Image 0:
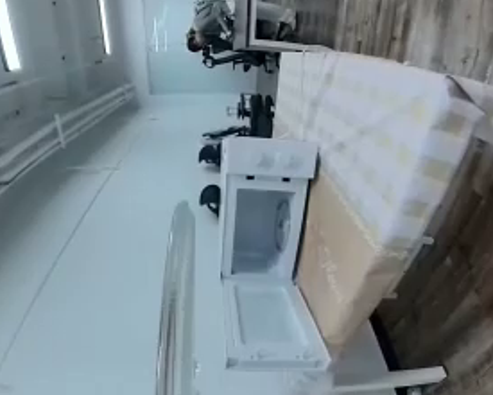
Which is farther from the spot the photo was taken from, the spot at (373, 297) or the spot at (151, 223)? I'd go with the spot at (151, 223).
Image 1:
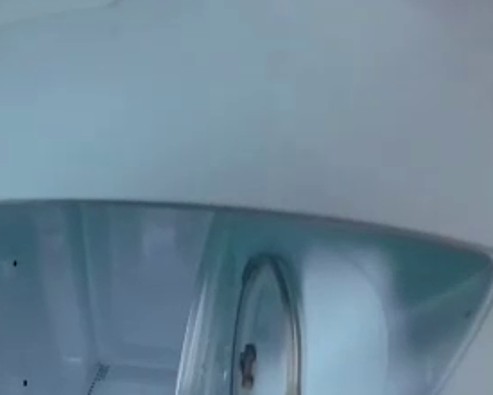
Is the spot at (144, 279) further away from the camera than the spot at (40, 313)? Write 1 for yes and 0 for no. 1
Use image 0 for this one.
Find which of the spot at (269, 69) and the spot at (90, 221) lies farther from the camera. The spot at (269, 69) is the farther one.
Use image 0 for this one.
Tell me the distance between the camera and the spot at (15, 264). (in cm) Roughly 146 centimeters.
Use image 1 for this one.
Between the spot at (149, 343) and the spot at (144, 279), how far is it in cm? Best guess: 10 centimeters.
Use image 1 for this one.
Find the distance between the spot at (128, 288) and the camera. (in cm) The depth is 28 centimeters.
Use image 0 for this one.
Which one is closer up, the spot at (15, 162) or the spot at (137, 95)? the spot at (15, 162)
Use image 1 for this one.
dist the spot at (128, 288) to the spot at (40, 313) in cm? About 11 centimeters.
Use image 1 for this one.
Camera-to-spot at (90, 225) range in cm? Estimated at 26 centimeters.
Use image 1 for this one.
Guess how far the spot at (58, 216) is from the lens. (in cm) Roughly 22 centimeters from the viewpoint.
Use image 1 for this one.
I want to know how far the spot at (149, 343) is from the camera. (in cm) 30 centimeters.
